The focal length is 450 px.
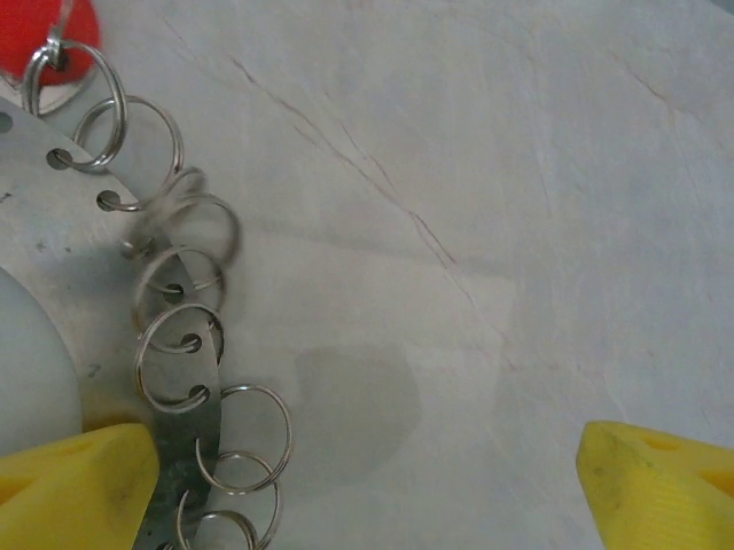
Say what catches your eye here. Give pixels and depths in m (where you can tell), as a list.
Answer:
- red key (46, 30): 0.089 m
- keyring (118, 130)

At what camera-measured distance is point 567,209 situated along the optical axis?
140 millimetres

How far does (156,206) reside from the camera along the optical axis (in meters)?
0.098

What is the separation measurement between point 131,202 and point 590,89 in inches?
5.50

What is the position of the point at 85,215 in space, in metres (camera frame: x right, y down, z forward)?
(-0.057, -0.013, 0.092)

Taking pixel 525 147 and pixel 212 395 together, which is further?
pixel 525 147

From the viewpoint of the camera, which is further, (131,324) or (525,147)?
(525,147)

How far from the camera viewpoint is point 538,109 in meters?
0.136

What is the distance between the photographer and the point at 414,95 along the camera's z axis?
12.1 centimetres

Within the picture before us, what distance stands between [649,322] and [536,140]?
7.6cm

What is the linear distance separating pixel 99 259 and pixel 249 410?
4.6 centimetres

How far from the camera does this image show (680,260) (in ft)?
0.524

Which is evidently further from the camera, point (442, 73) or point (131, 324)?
point (442, 73)

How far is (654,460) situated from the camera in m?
0.073

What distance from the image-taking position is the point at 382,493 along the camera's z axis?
0.383 ft

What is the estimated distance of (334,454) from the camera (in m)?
0.112

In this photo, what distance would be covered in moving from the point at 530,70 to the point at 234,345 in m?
0.117

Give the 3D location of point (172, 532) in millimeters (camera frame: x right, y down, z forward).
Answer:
(-40, 54, 94)
